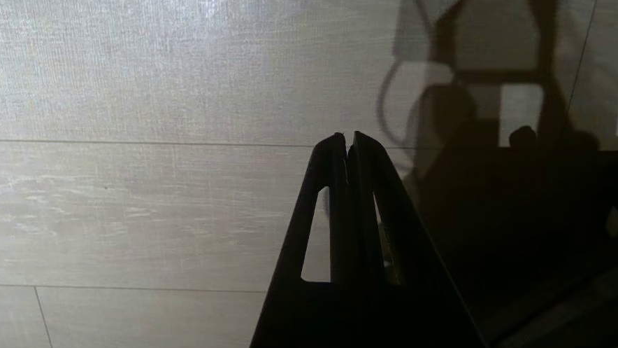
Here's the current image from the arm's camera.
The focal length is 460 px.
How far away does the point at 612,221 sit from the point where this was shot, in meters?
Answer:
0.449 m, roughly.
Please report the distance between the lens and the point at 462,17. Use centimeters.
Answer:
Somewhere near 42.9 cm.
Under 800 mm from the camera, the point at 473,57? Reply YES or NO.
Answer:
YES
